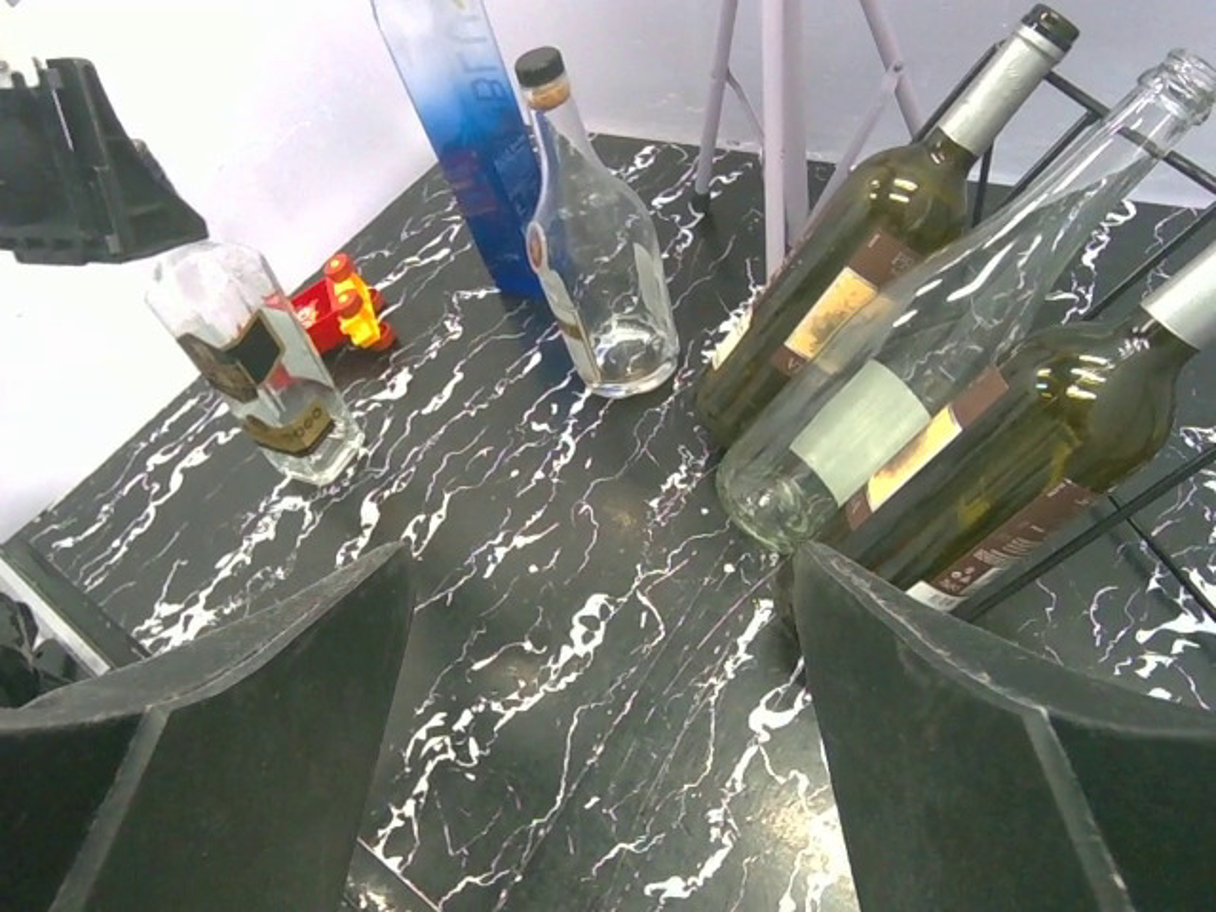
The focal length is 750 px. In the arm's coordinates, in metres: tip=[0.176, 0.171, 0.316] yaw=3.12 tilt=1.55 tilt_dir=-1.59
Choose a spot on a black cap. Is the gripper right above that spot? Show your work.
Black cap: pixel (542, 65)
Where the gripper would land: (754, 869)
Error right in the picture ≈ -0.051 m
Error up in the picture ≈ 0.368 m
Picture right, in the arm's axes = (cos(yaw), sin(yaw)) = (cos(3.12), sin(3.12)) = (-1.000, 0.022)
Picture up, in the arm's axes = (-sin(yaw), cos(yaw)) = (-0.022, -1.000)
Move = error right × picture right + error up × picture up = -0.051 × (-1.000, 0.022) + 0.368 × (-0.022, -1.000) = (0.043, -0.369) m
New position = tip + move = (0.176, 0.171) + (0.043, -0.369) = (0.219, -0.198) m
Length of the move = √(0.043² + (-0.369)²) = 0.371 m
Lined up (within 0.02 m)? 0.371 ≥ 0.02, so no
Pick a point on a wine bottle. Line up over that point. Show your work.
Wine bottle: pixel (897, 209)
Where the gripper would land: (754, 869)
Error right in the picture ≈ 0.129 m
Error up in the picture ≈ 0.284 m
Picture right, in the arm's axes = (cos(yaw), sin(yaw)) = (cos(3.12), sin(3.12)) = (-1.000, 0.022)
Picture up, in the arm's axes = (-sin(yaw), cos(yaw)) = (-0.022, -1.000)
Move = error right × picture right + error up × picture up = 0.129 × (-1.000, 0.022) + 0.284 × (-0.022, -1.000) = (-0.135, -0.281) m
New position = tip + move = (0.176, 0.171) + (-0.135, -0.281) = (0.041, -0.110) m
Length of the move = √((-0.135)² + (-0.281)²) = 0.312 m
Lined up already (within 0.02 m)? 0.312 ≥ 0.02, so no
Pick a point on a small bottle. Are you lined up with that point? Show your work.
Small bottle: pixel (593, 242)
Where the gripper would land: (754, 869)
Error right in the picture ≈ -0.048 m
Error up in the picture ≈ 0.344 m
Picture right, in the arm's axes = (cos(yaw), sin(yaw)) = (cos(3.12), sin(3.12)) = (-1.000, 0.022)
Picture up, in the arm's axes = (-sin(yaw), cos(yaw)) = (-0.022, -1.000)
Move = error right × picture right + error up × picture up = -0.048 × (-1.000, 0.022) + 0.344 × (-0.022, -1.000) = (0.040, -0.345) m
New position = tip + move = (0.176, 0.171) + (0.040, -0.345) = (0.216, -0.174) m
Length of the move = √(0.040² + (-0.345)²) = 0.347 m
Lined up (within 0.02 m)? 0.347 ≥ 0.02, so no
